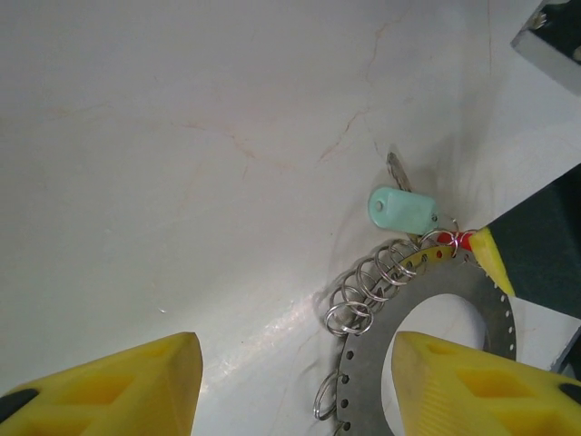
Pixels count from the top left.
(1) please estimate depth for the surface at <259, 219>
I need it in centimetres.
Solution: Depth: 15.5 cm.
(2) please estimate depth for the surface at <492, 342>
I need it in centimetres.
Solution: Depth: 22.5 cm.
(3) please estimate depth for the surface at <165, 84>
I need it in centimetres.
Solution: Depth: 13.9 cm.
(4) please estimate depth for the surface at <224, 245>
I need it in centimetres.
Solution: Depth: 14.7 cm.
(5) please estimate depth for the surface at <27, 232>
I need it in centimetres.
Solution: Depth: 11.5 cm.
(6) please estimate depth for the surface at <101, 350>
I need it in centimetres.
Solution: Depth: 12.4 cm.
